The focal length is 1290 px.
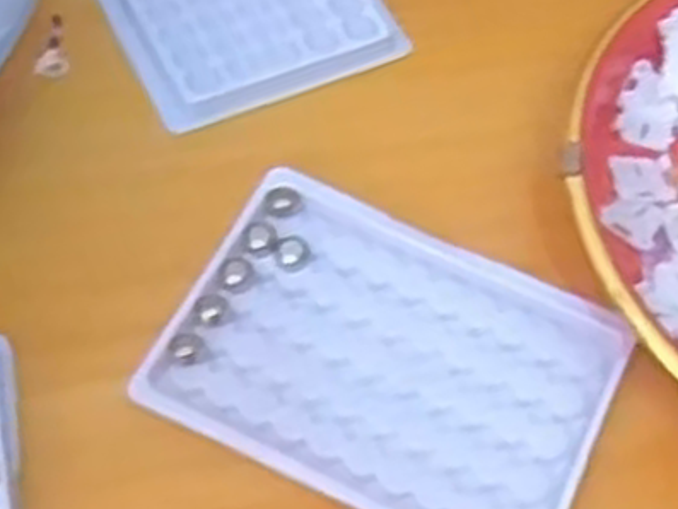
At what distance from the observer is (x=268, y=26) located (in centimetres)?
46.1

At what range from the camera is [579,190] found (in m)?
0.406

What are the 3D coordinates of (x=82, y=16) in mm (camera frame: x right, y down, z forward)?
(-92, -86, 462)

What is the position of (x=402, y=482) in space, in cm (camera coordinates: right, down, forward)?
(1.8, 6.6, 37.5)

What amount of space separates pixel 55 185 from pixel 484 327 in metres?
0.156

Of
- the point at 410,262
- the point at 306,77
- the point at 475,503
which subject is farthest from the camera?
the point at 306,77

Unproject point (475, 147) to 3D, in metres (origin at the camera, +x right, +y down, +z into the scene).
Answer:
(0.052, -0.041, 0.491)

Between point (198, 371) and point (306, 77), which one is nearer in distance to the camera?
point (198, 371)

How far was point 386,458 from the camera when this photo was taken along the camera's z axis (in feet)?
1.243

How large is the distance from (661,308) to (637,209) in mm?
40

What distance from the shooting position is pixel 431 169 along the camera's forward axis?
0.486 meters

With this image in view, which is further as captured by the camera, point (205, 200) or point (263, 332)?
point (205, 200)

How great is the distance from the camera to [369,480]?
374 millimetres

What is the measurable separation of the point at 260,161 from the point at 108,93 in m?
0.060

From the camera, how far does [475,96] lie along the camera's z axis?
1.629 feet

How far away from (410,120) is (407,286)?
9.8cm

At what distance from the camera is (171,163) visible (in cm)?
46.1

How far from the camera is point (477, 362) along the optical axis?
40.0 centimetres

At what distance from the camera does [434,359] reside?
399 mm

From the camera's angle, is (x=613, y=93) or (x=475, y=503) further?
(x=613, y=93)

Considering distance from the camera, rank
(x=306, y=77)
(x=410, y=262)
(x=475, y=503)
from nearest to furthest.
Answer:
(x=475, y=503) < (x=410, y=262) < (x=306, y=77)

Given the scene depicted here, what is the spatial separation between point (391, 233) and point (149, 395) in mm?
97

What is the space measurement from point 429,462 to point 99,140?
0.550 ft
